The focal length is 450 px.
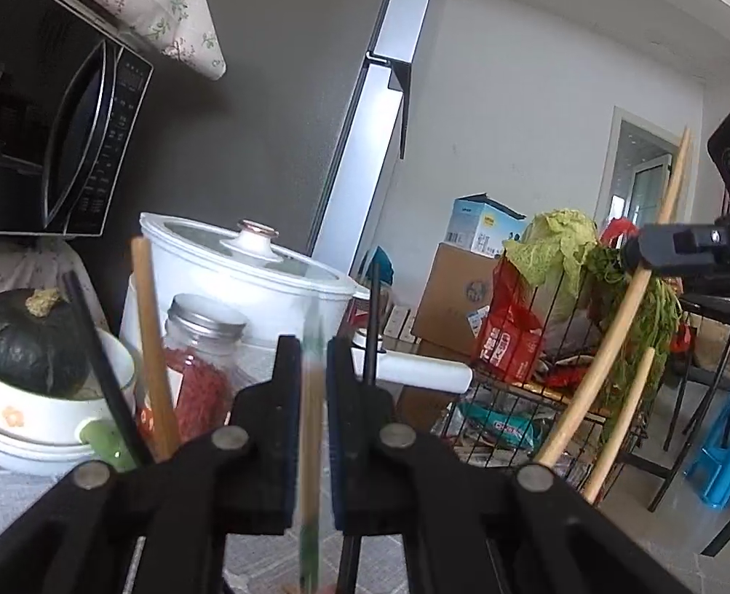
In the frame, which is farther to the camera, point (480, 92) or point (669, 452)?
point (480, 92)

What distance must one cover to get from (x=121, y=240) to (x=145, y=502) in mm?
692

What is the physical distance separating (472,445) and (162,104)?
745 mm

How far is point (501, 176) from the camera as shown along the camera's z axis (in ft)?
9.190

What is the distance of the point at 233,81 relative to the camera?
2.095 ft

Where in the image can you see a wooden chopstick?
[151,354]

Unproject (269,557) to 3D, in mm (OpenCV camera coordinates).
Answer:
(-60, 184, 270)

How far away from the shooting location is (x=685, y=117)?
8.491 feet

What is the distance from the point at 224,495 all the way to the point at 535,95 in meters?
3.219

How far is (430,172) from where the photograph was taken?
2.846 metres

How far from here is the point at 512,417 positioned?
0.589 meters

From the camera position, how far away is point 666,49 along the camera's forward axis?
2354 mm

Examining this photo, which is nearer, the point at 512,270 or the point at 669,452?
the point at 512,270

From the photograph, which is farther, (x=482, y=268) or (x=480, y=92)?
(x=480, y=92)

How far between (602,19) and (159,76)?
3107 millimetres

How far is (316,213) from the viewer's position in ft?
2.161

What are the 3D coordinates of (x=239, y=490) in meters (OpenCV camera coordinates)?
(-0.020, 0.034, 0.069)

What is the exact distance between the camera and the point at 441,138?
9.220ft
